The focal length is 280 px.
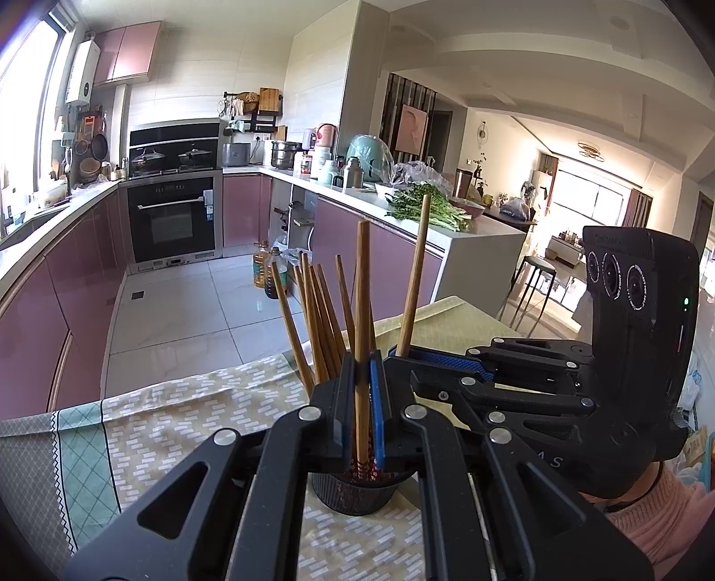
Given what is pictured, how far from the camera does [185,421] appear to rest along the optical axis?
0.229 m

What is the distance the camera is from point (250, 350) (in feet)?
4.396

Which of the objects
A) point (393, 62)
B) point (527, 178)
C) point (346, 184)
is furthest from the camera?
point (527, 178)

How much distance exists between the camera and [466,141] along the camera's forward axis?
3.894m

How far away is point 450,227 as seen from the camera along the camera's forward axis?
0.797m

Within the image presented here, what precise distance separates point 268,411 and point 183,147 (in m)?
2.435

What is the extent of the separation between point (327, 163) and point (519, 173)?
18.276ft

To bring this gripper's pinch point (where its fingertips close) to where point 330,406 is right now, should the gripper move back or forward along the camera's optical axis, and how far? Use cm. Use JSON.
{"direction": "back", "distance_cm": 4.6}

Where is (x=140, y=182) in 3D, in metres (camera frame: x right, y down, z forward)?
(-1.652, -0.801, 1.460)

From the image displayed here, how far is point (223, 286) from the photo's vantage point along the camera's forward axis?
182.3cm

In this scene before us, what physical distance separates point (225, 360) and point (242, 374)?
1094 millimetres

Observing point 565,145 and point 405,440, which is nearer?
point 405,440

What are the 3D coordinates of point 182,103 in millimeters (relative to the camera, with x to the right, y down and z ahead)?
(-1619, -1694, 1689)

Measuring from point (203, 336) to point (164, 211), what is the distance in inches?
44.67

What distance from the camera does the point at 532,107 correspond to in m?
2.852

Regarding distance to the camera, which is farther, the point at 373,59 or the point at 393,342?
the point at 373,59

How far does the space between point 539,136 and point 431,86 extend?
3021 mm

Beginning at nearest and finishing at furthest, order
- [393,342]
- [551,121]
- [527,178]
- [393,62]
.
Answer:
[393,342] → [393,62] → [551,121] → [527,178]

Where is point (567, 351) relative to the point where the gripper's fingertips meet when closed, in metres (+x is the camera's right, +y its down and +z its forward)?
(0.131, 0.005, 0.003)

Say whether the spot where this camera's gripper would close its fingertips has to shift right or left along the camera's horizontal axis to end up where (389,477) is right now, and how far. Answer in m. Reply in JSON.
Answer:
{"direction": "right", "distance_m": 0.020}

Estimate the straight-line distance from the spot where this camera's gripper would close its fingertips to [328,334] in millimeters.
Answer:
70

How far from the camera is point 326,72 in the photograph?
5.110ft

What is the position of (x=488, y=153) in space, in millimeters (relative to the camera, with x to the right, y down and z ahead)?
(2414, -2522, 4288)

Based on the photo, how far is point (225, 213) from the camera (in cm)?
202.3

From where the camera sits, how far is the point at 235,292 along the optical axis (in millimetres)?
1780

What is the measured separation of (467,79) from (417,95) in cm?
78.1

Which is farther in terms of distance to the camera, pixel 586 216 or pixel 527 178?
pixel 527 178
